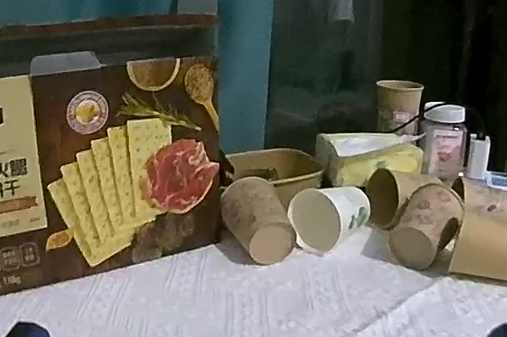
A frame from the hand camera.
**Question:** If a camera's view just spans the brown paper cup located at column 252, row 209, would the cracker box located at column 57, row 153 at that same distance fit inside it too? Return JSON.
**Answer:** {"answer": "no"}

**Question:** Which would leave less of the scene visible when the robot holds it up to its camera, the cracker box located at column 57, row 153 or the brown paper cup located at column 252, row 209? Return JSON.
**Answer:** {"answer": "the cracker box"}

